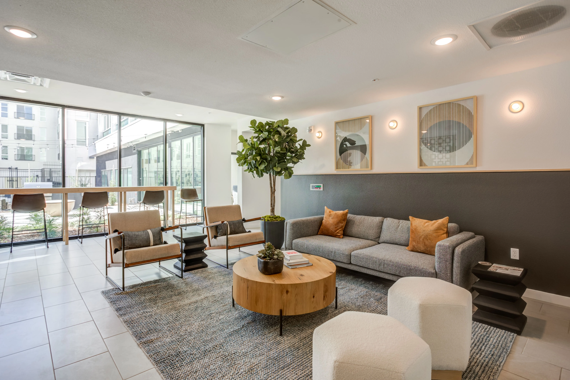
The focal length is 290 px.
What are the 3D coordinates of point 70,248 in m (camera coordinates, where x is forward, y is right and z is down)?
(5.12, -3.84, 1.05)

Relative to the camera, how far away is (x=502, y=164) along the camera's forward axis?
326 cm

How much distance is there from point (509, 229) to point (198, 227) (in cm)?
625

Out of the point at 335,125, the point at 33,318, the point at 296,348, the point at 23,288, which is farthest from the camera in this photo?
the point at 335,125

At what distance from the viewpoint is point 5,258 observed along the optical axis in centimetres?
444

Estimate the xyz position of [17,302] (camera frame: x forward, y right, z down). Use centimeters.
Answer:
(290, -271, 114)

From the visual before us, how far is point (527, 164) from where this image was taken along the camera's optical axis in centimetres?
309

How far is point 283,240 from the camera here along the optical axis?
15.5ft

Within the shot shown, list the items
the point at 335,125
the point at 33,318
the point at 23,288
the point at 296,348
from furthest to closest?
the point at 335,125 → the point at 23,288 → the point at 33,318 → the point at 296,348

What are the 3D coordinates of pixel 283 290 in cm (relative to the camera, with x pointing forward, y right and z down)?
(237, -1, 83)

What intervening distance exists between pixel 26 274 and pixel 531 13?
5.92 m

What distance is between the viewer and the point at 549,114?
9.67 feet

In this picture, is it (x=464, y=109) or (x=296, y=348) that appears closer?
(x=296, y=348)

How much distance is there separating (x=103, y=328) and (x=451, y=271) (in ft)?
10.4

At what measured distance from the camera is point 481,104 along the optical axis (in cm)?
341

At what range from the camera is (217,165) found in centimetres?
803

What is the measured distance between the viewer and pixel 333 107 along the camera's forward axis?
15.5ft

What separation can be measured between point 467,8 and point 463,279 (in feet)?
7.61

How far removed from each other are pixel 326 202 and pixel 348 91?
2.01m

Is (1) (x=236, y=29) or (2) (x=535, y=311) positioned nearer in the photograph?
(1) (x=236, y=29)

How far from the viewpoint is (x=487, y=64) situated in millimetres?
2947

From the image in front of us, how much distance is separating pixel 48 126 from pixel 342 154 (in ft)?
18.6

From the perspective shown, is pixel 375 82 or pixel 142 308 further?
pixel 375 82
